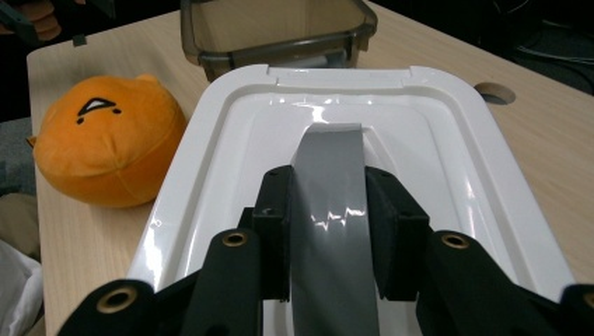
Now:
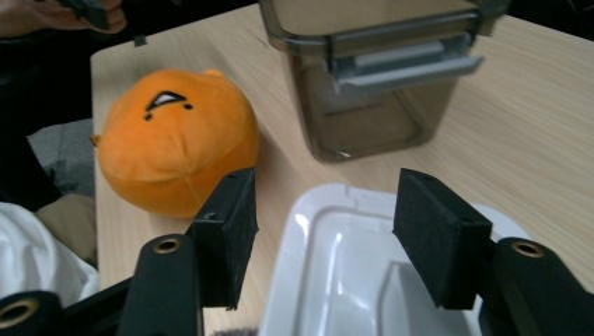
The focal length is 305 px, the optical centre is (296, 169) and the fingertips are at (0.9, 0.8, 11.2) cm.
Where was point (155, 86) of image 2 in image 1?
[87, 93]
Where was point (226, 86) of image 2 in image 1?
[155, 91]
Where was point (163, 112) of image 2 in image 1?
[93, 116]
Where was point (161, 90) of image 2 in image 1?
[92, 96]
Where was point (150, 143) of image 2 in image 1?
[82, 143]
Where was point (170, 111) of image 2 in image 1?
[100, 115]
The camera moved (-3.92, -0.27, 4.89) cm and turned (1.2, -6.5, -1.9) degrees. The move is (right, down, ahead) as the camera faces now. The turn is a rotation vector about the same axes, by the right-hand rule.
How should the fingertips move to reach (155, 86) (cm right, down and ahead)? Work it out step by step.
Match in image 1: (87, 93)
Lens distortion: small, but the point shifts too little to triangulate reliably
Estimated depth ~ 22.1 cm
Right of the camera = (x - centre x) * depth / focal length = (155 - 296) * 22.1 / 305 = -10.2 cm
Down from the camera = (y - centre y) * depth / focal length = (86 - 169) * 22.1 / 305 = -6.0 cm
From the fingertips = (right, down, depth) - fingertips = (-10.2, -6.0, 22.1) - (0.9, 0.8, 11.2) = (-11.1, -6.8, 10.9) cm
Would the fingertips close on that exact spot? no
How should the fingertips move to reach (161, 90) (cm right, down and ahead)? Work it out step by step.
Match in image 1: (92, 96)
Lens distortion: small, but the point shifts too little to triangulate reliably
Estimated depth ~ 21.5 cm
Right of the camera = (x - centre x) * depth / focal length = (161 - 296) * 21.5 / 305 = -9.5 cm
Down from the camera = (y - centre y) * depth / focal length = (90 - 169) * 21.5 / 305 = -5.6 cm
From the fingertips = (right, down, depth) - fingertips = (-9.5, -5.6, 21.5) - (0.9, 0.8, 11.2) = (-10.4, -6.4, 10.3) cm
Would the fingertips close on that exact spot? no
